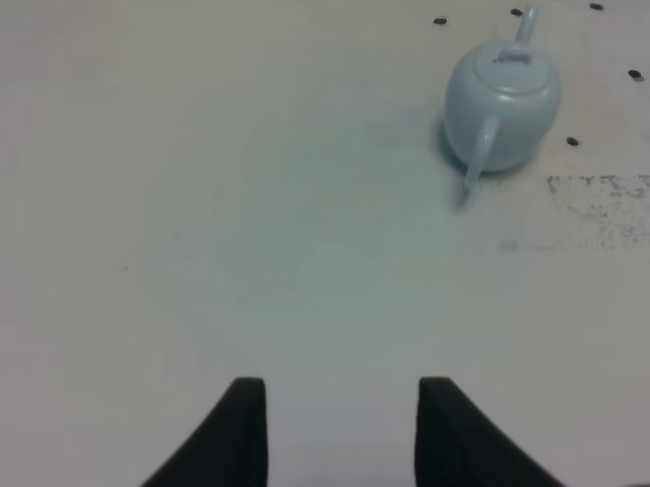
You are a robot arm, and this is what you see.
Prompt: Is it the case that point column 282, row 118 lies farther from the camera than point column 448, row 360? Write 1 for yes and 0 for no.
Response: 1

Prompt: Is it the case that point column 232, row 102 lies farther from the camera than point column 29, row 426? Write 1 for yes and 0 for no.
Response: 1

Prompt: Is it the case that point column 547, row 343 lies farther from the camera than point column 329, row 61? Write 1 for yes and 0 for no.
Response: 0

